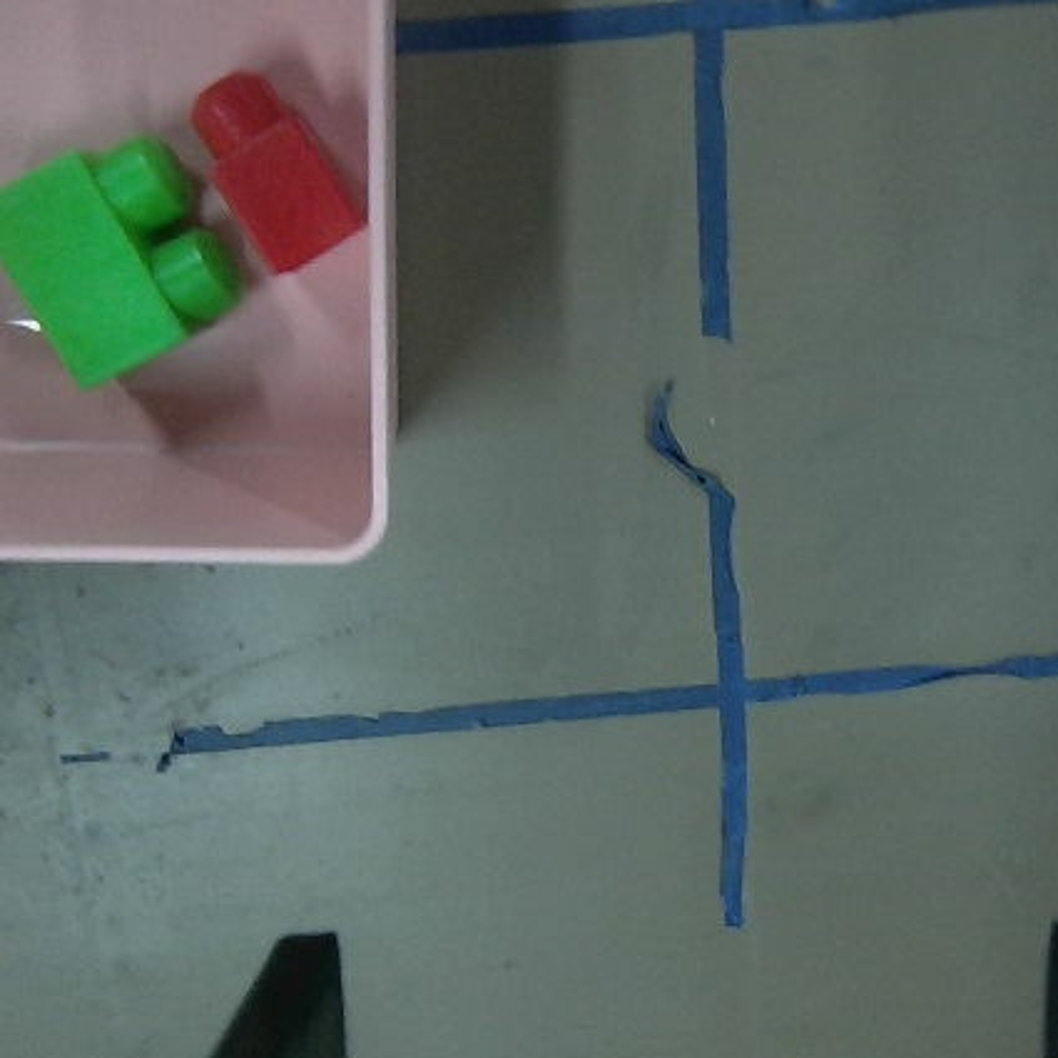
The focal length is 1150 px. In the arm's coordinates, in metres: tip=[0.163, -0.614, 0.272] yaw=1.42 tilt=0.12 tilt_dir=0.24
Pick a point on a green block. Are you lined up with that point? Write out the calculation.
Green block: at (113, 294)
Going straight down, the gripper lands at: (604, 549)
Error right in the image ≈ -0.149 m
Error up in the image ≈ 0.092 m
Image right, in the arm's axes = (cos(yaw), sin(yaw)) = (cos(1.42), sin(1.42)) = (0.150, 0.989)
Image up, in the arm's axes = (-sin(yaw), cos(yaw)) = (-0.989, 0.150)
Move = error right × image right + error up × image up = -0.149 × (0.150, 0.989) + 0.092 × (-0.989, 0.150) = (-0.113, -0.134) m
Target = tip + move = (0.163, -0.614) + (-0.113, -0.134) = (0.050, -0.748) m
Distance to move = √((-0.113)² + (-0.134)²) = 0.175 m
Lined up (within 0.02 m)? 0.175 ≥ 0.02, so no
